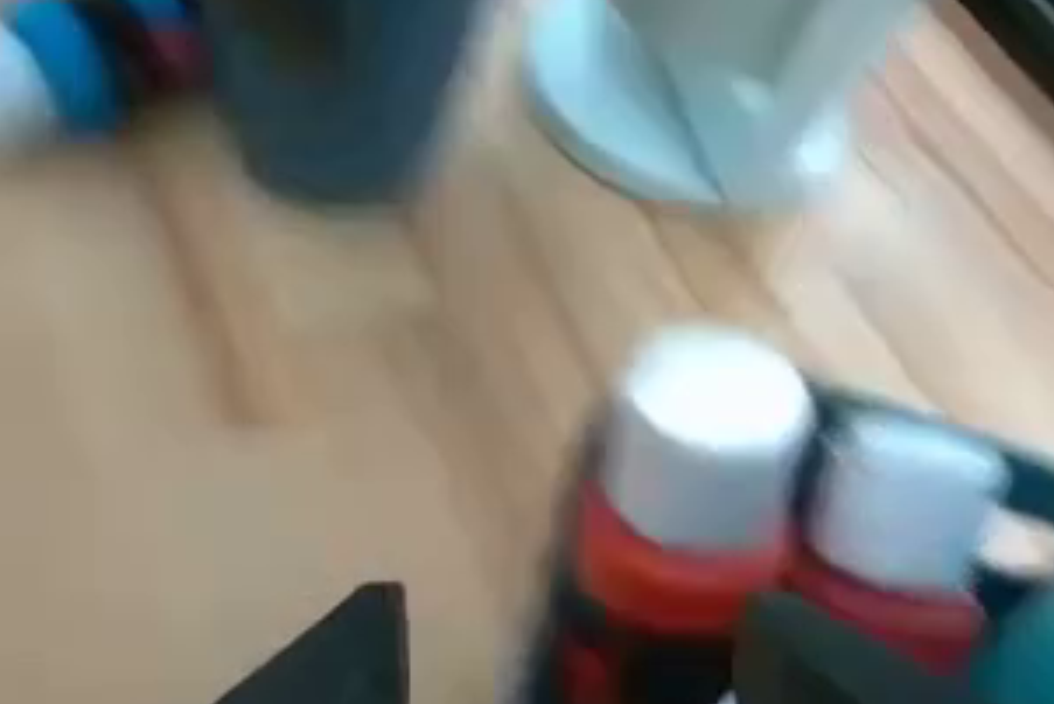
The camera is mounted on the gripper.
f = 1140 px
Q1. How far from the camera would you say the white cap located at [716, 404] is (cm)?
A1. Around 16.0 cm.

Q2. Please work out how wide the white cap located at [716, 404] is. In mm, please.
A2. I'd put it at 26 mm.

